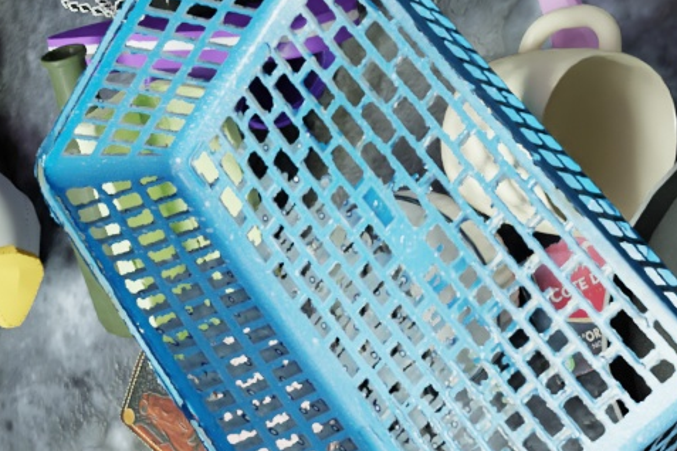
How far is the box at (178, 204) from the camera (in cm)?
84.3
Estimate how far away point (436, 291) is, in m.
0.72
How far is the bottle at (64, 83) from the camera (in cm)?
89.4
